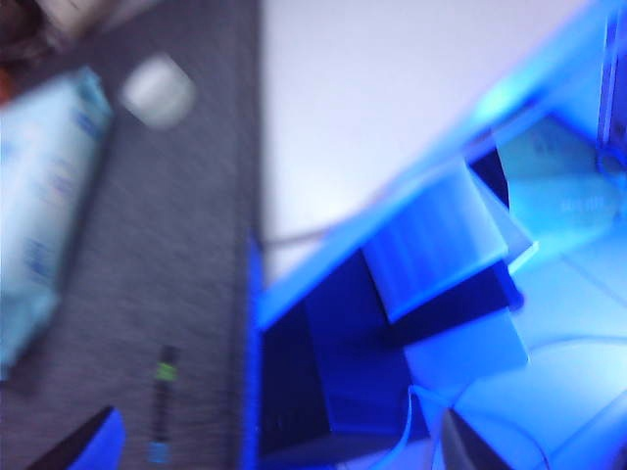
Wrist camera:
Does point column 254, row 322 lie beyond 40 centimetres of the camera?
No
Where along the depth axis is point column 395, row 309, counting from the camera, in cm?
85.8 centimetres
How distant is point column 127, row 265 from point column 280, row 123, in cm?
13.0 centimetres
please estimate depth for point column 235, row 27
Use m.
0.324 metres
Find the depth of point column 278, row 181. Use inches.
10.7 inches
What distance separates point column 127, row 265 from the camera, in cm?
26.2 centimetres
